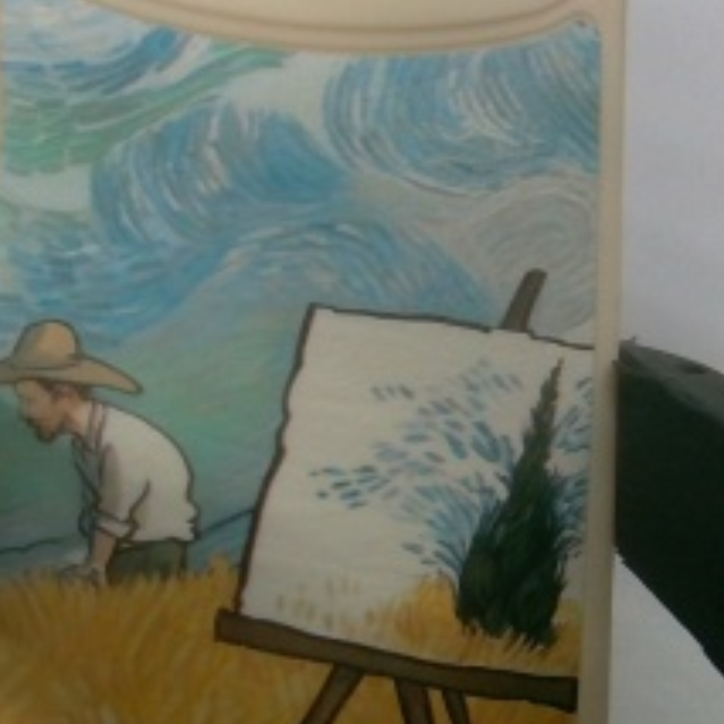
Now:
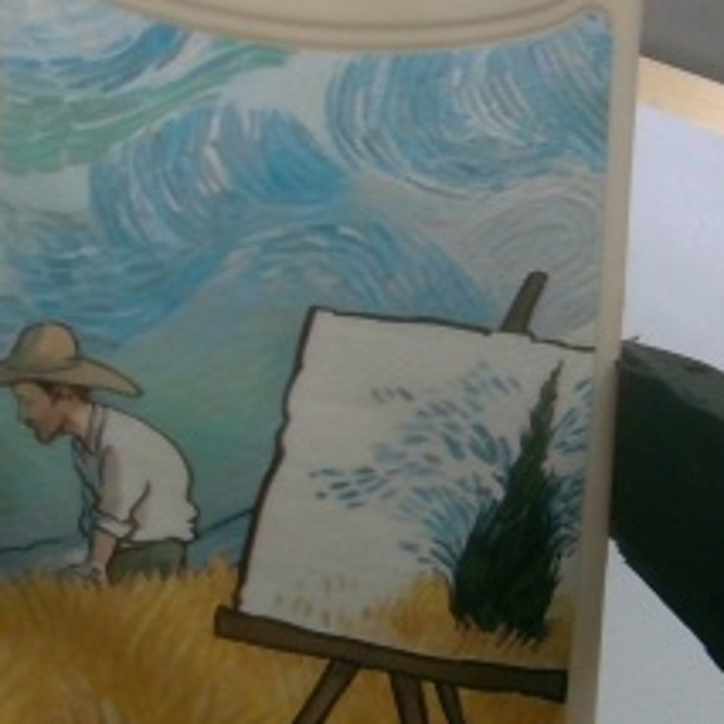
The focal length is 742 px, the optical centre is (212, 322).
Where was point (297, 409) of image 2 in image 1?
moved
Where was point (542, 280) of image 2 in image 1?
moved
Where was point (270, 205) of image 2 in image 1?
moved
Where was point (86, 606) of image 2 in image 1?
moved
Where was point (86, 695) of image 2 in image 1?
moved
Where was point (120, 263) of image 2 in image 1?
moved
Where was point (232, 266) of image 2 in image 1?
moved
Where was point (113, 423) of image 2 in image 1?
moved
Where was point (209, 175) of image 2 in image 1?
moved
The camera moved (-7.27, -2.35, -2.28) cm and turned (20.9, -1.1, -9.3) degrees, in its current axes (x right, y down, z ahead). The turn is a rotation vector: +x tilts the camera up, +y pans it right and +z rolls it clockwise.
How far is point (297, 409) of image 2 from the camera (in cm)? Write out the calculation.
Match in image 1: it moved, so can't triangulate
Estimated depth ≈ 8.2 cm
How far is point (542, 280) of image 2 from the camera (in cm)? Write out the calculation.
Match in image 1: it moved, so can't triangulate
Estimated depth ≈ 8.3 cm
